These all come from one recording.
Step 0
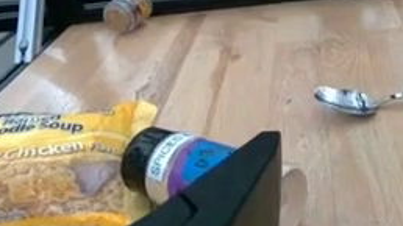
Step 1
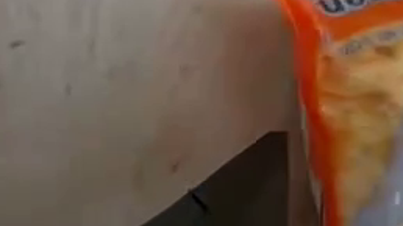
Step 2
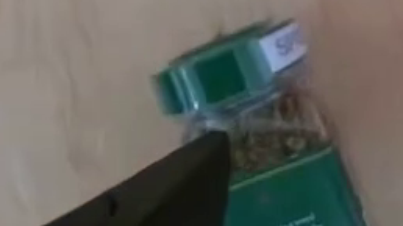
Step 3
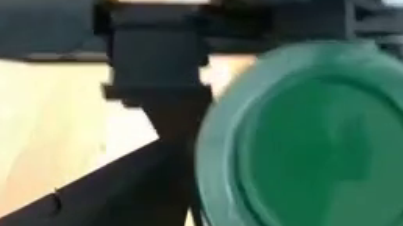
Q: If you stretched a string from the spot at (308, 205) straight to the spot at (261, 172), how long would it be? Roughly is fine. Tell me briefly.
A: Roughly 1 cm in a straight line.
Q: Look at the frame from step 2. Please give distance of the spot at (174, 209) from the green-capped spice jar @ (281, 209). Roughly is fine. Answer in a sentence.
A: The distance is about 6 cm.
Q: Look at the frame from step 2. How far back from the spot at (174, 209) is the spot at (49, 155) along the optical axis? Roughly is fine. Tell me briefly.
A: Around 11 cm, I think.
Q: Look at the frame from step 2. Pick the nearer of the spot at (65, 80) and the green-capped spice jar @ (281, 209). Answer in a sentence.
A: The closer one is the green-capped spice jar @ (281, 209).
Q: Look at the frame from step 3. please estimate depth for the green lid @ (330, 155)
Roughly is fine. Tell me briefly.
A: Somewhere near 8 cm.
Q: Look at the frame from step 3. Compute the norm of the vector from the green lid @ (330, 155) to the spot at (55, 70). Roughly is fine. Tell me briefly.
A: Around 35 cm, point to point.
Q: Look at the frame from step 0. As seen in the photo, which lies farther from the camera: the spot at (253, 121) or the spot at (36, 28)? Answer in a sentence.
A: The spot at (36, 28) sits farther back.
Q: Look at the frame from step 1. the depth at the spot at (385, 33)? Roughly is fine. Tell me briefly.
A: 11 cm, roughly.
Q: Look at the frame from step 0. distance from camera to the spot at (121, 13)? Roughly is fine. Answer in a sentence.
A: That's 62 cm.
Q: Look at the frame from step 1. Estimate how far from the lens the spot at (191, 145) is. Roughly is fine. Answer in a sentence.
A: I'd estimate 12 cm.
